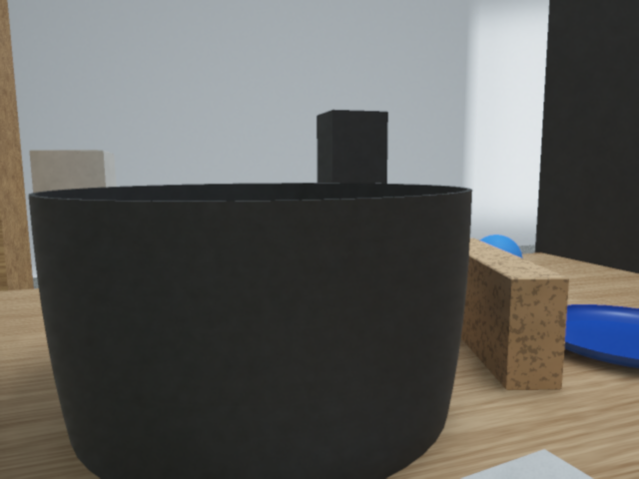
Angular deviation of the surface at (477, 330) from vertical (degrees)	0
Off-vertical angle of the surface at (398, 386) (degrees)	5
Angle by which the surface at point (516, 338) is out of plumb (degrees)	0
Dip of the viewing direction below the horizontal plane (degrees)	8
